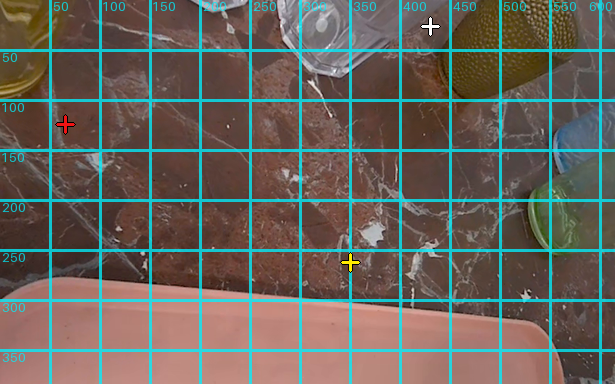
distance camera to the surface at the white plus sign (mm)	436
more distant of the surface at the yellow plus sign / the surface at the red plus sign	surface at the yellow plus sign
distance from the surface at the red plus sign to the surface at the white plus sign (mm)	311
